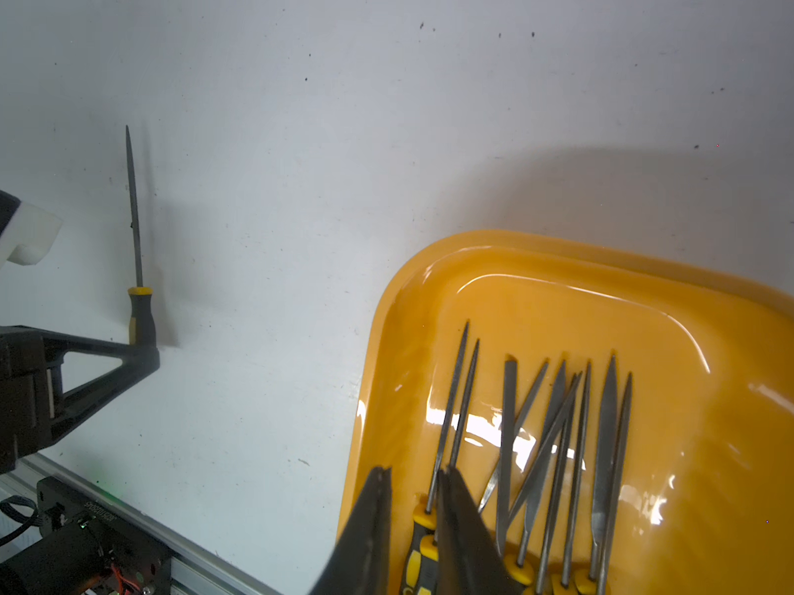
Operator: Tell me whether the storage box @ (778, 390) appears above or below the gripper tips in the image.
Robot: Above
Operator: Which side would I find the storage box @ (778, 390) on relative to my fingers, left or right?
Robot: Right
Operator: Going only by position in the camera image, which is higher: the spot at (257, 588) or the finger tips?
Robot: The finger tips
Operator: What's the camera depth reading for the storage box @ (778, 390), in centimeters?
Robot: 13.5 cm
